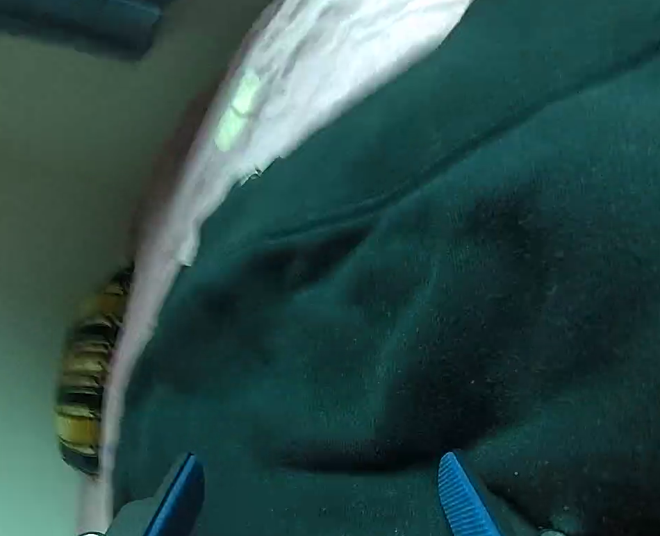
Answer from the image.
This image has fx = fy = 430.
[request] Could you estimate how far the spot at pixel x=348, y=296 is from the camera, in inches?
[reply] About 5.7 in.
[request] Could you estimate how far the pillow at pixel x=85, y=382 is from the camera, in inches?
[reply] About 24.3 in.
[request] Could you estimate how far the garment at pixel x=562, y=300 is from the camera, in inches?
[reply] About 3.3 in.
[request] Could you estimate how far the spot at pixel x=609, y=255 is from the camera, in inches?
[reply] About 3.0 in.
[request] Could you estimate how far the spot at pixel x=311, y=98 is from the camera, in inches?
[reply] About 10.4 in.
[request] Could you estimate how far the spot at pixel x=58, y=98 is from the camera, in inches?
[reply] About 29.9 in.
